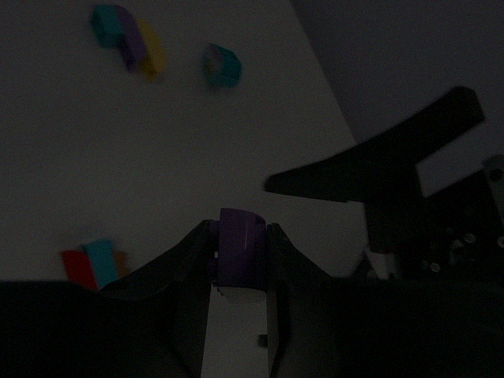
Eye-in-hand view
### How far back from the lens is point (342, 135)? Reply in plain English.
Looks like 24.2 inches.

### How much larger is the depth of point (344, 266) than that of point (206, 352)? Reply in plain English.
The gap is 7.5 inches.

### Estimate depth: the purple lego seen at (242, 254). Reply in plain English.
4.8 inches from the camera.

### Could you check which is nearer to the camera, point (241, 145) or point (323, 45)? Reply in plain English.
It's point (241, 145).

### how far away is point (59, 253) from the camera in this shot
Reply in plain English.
It's about 11.6 inches away.

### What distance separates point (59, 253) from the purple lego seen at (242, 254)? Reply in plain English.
The distance is about 9.9 inches.

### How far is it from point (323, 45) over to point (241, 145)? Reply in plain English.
12.9 inches

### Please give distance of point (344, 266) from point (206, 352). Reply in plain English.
Roughly 12.0 inches.

